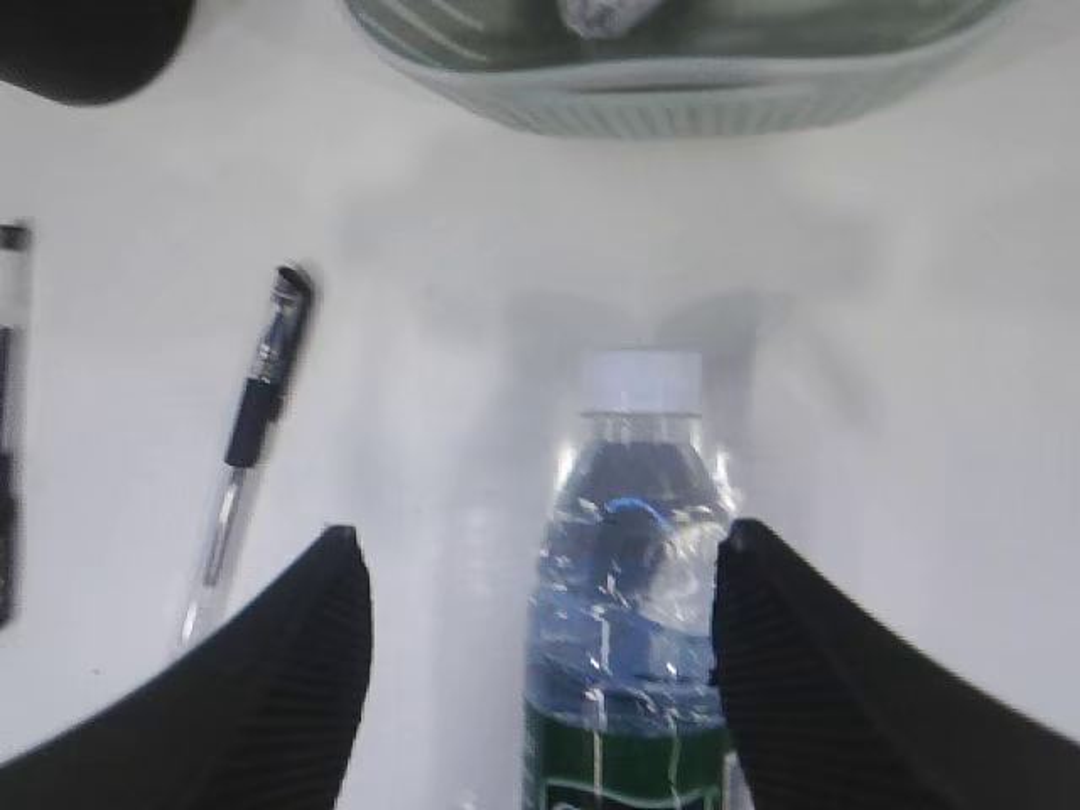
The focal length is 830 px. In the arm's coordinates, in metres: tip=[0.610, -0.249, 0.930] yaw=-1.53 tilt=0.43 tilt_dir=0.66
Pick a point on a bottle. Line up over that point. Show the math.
Bottle: pixel (635, 557)
Spot straight below the gripper: (625, 443)
Error right in the image ≈ 0.004 m
Error up in the image ≈ -0.028 m
Image right, in the arm's axes = (cos(yaw), sin(yaw)) = (cos(-1.53), sin(-1.53)) = (0.041, -0.999)
Image up, in the arm's axes = (-sin(yaw), cos(yaw)) = (0.999, 0.041)
Move = error right × image right + error up × image up = 0.004 × (0.041, -0.999) + (-0.028) × (0.999, 0.041) = (-0.028, -0.005) m
Goal = tip + move = (0.610, -0.249) + (-0.028, -0.005) = (0.582, -0.254) m
Length of the move = √((-0.028)² + (-0.005)²) = 0.028 m
Lined up before moving (within 0.02 m)? 0.028 ≥ 0.02, so no
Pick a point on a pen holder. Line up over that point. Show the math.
Pen holder: pixel (86, 43)
Spot straight below the gripper: (625, 443)
Error right in the image ≈ -0.174 m
Error up in the image ≈ 0.118 m
Image right, in the arm's axes = (cos(yaw), sin(yaw)) = (cos(-1.53), sin(-1.53)) = (0.041, -0.999)
Image up, in the arm's axes = (-sin(yaw), cos(yaw)) = (0.999, 0.041)
Move = error right × image right + error up × image up = -0.174 × (0.041, -0.999) + 0.118 × (0.999, 0.041) = (0.111, 0.179) m
Goal = tip + move = (0.610, -0.249) + (0.111, 0.179) = (0.721, -0.070) m
Length of the move = √(0.111² + 0.179²) = 0.211 m
Lined up before moving (within 0.02 m)? 0.211 ≥ 0.02, so no
